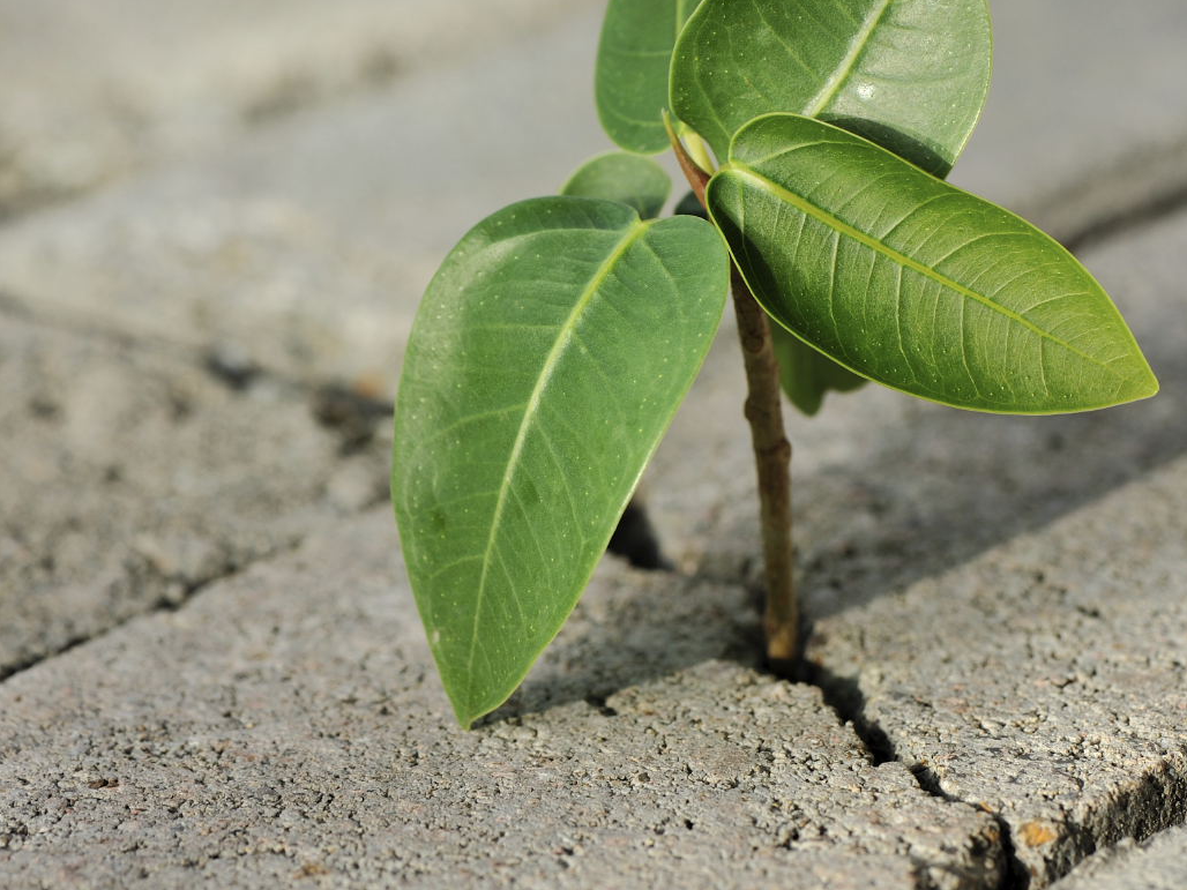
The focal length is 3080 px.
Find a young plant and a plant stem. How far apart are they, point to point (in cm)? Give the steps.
Young plant: pixel (785, 230), depth ≈ 51.5 cm
Plant stem: pixel (764, 451), depth ≈ 55.8 cm
Difference across the image ≈ 4.0 cm
Depth difference = 55.8 - 51.5 = 4.3 cm
Distance = √(difference across the image² + depth difference²) = √(4.0² + 4.3²) = 5.9 cm
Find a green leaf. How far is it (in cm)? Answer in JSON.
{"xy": [538, 418], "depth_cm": 51.2}
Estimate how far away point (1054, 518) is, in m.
0.622
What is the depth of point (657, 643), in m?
0.589
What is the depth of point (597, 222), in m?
0.521
